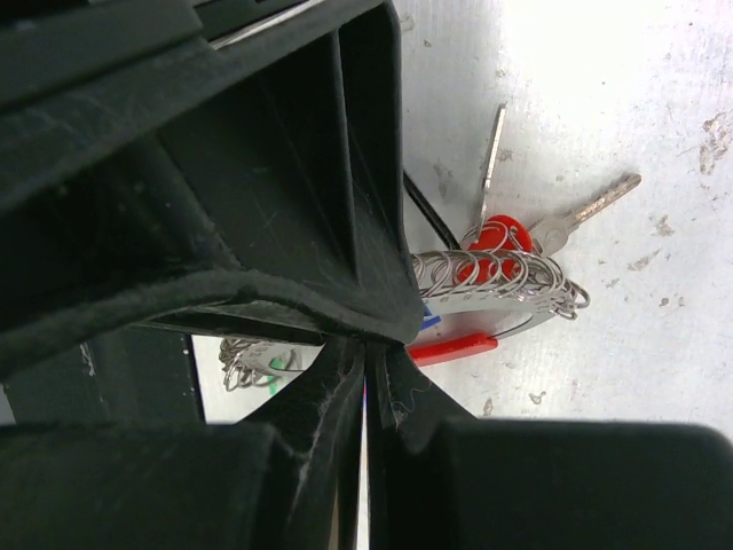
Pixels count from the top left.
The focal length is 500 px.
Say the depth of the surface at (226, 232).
About 0.075m

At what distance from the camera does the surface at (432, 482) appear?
About 0.037m

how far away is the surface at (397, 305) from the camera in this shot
About 0.123m

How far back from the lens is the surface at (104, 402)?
About 0.299m

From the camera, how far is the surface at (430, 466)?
About 0.038m

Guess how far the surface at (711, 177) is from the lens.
About 0.182m

